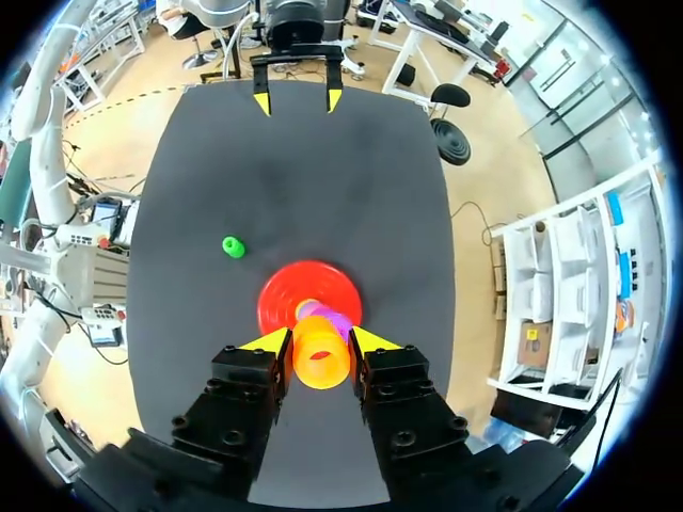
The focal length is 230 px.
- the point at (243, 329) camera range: 345 mm
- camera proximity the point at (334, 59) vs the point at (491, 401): The point at (334, 59)
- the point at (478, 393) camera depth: 1113 mm
